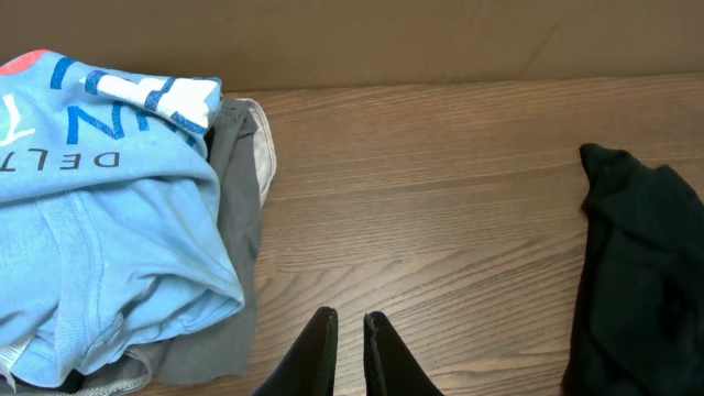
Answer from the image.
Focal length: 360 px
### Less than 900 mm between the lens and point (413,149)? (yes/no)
yes

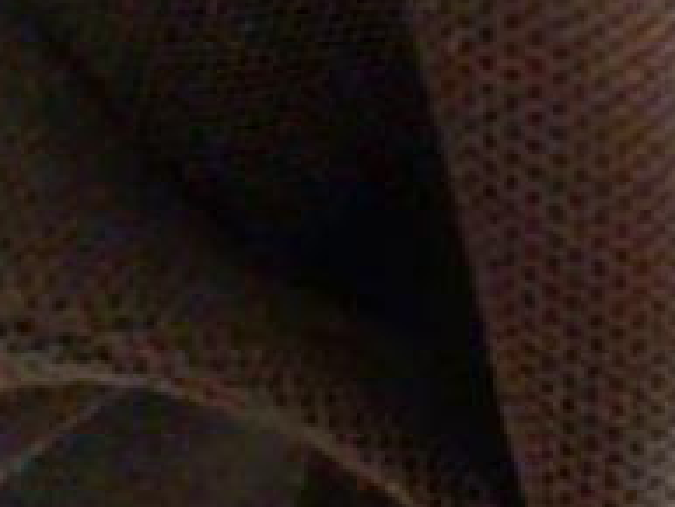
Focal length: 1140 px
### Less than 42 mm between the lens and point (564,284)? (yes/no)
no

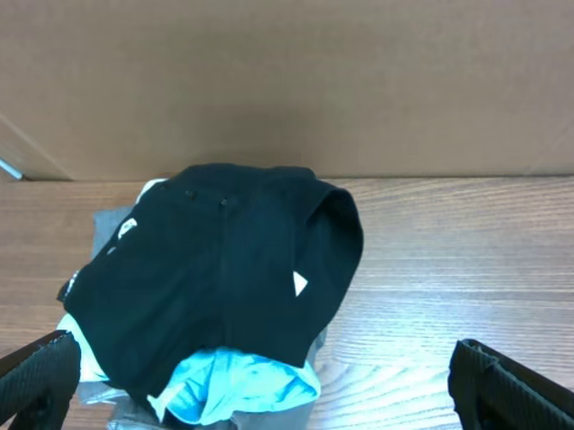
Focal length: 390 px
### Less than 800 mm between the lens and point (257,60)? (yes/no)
yes

